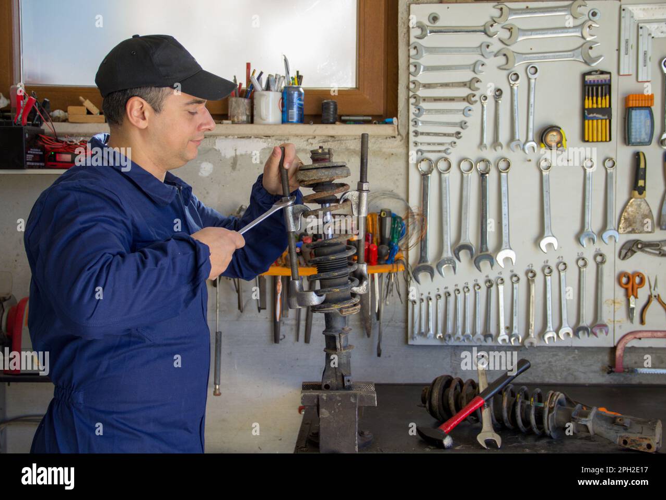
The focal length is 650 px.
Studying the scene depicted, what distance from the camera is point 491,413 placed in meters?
2.07

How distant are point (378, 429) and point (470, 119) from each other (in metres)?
1.44

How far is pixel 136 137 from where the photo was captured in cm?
145

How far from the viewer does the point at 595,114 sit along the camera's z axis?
2.79m

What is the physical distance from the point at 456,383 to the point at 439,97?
130 centimetres

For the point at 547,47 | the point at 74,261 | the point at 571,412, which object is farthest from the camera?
the point at 547,47

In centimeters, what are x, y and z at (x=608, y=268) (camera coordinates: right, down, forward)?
(122, 8, 285)

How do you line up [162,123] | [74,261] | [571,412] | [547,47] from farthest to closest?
[547,47], [571,412], [162,123], [74,261]

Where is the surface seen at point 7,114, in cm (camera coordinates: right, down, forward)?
(-142, -59, 282)

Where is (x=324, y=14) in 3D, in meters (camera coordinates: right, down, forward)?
(-0.04, -1.08, 2.95)

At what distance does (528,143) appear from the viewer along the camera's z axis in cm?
281

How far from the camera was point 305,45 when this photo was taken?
2.97 m

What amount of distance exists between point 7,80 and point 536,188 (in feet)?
7.99

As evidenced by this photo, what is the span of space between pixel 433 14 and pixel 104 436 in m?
2.23

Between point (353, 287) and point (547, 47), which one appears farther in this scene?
point (547, 47)

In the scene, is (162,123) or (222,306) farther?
(222,306)

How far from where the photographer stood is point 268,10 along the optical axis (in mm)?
2956

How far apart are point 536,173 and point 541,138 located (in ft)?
0.50

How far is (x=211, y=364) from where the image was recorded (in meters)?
2.98

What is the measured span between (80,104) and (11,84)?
1.05 ft

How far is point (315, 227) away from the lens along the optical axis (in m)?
2.32

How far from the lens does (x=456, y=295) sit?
2.89m

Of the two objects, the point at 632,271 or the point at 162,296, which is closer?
the point at 162,296
